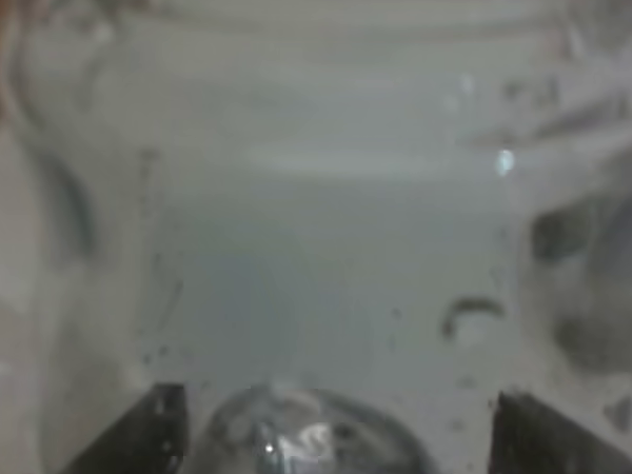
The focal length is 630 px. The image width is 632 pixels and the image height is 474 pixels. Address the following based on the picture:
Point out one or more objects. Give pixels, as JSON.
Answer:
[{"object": "bottle", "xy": [329, 249]}]

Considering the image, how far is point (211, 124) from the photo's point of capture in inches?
9.46

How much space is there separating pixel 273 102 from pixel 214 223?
56 mm

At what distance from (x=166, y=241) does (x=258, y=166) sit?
0.144 ft

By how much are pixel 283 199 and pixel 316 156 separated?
0.87 inches

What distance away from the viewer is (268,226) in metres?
0.23

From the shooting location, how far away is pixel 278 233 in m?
0.23

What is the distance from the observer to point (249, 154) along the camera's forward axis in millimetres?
239

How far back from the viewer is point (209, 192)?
9.11 inches

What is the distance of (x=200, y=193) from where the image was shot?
231 millimetres

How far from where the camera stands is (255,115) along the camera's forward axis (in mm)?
246

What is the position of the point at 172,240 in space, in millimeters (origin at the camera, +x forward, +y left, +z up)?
(224, 51, -1)

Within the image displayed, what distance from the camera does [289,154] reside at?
0.24 m

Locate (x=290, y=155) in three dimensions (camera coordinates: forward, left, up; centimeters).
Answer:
(24.1, 1.0, 3.1)
